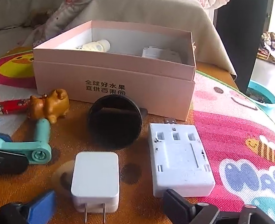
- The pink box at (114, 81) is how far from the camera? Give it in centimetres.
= 24.2
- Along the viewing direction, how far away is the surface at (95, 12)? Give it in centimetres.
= 44.7
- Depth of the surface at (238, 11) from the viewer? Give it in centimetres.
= 82.0
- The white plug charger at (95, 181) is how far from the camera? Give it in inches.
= 5.7
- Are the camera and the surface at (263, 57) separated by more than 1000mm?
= Yes
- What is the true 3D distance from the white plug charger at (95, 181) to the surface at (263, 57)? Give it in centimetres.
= 328.0
